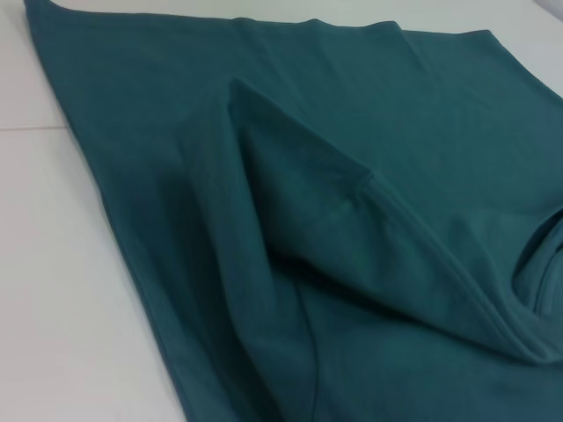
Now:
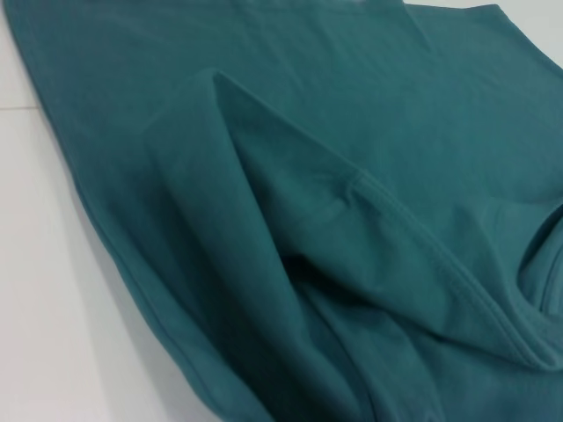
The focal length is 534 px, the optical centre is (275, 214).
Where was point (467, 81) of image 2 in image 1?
[462, 101]
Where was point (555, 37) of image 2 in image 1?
[545, 59]
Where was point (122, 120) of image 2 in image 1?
[143, 138]
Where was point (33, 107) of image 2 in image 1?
[62, 127]
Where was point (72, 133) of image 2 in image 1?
[98, 150]
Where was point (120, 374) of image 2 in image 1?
[150, 368]
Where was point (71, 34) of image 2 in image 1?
[93, 60]
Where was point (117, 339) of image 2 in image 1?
[146, 337]
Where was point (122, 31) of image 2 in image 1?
[140, 56]
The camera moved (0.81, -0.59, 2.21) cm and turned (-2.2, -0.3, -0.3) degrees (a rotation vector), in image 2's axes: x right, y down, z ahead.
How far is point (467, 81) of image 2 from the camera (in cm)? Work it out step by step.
In image 1: (462, 101)
Lens distortion: small
With the camera's turn undone = (462, 101) rotated by (2.2, 0.3, 0.3) degrees = (467, 80)
Parallax in y = 80 - 81 = -1 px, too small to triangulate
Estimated depth ≈ 48.7 cm
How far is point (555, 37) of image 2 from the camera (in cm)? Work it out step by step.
In image 1: (545, 59)
Lens distortion: small
With the camera's turn undone = (545, 59) rotated by (2.2, 0.3, 0.3) degrees = (553, 38)
Parallax in x = 553 - 555 = -2 px, too small to triangulate
Estimated depth ≈ 65.3 cm
